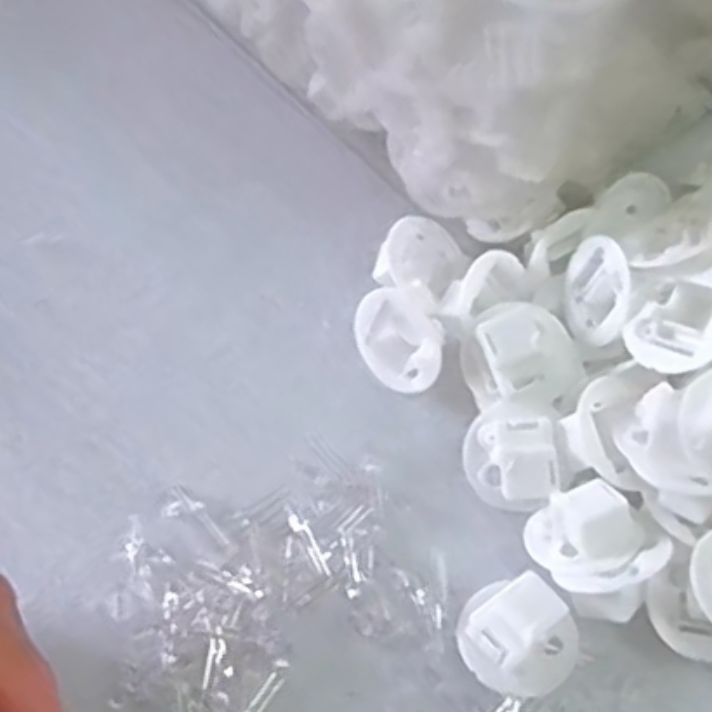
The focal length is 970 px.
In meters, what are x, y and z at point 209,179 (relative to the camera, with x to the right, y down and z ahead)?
(-0.051, -0.061, 0.344)

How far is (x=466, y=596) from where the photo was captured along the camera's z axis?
274 millimetres

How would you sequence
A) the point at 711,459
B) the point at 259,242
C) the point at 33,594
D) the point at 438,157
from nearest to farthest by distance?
the point at 711,459 → the point at 33,594 → the point at 438,157 → the point at 259,242

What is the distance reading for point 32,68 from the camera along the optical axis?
36.3cm

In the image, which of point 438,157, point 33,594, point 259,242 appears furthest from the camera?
point 259,242

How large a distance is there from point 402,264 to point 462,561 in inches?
3.75

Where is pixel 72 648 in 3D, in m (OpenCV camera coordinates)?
(-0.076, 0.079, 0.262)

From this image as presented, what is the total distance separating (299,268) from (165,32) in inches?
4.41

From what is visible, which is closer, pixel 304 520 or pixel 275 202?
pixel 304 520

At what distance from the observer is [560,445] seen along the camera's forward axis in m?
0.280

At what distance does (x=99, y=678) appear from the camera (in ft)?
0.847

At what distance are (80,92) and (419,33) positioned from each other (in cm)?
14.9

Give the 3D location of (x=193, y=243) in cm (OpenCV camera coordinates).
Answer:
(-5.5, -3.8, 33.2)

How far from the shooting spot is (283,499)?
285 millimetres

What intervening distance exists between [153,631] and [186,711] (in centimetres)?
2.3

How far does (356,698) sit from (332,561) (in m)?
0.038

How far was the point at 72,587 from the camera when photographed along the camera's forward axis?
27.3 cm

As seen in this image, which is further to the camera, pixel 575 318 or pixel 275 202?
pixel 275 202

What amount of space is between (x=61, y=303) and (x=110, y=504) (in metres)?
0.073

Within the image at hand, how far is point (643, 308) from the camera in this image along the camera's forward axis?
278mm

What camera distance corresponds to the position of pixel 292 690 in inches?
10.16

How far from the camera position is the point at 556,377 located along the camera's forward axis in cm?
28.5
